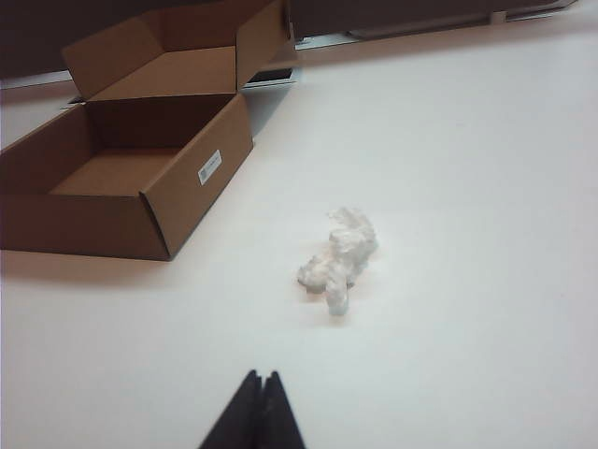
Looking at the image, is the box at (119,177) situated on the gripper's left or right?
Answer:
Left, no doubt.
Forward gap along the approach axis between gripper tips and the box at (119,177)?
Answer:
Approximately 0.34 m.
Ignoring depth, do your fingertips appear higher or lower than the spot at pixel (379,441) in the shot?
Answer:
The fingertips are higher in the shot.
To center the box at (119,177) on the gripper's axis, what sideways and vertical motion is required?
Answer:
The gripper should go 0.19 m to the left and 0.11 m down.
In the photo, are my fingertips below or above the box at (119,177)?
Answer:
In the photo, the fingertips are below the box at (119,177).
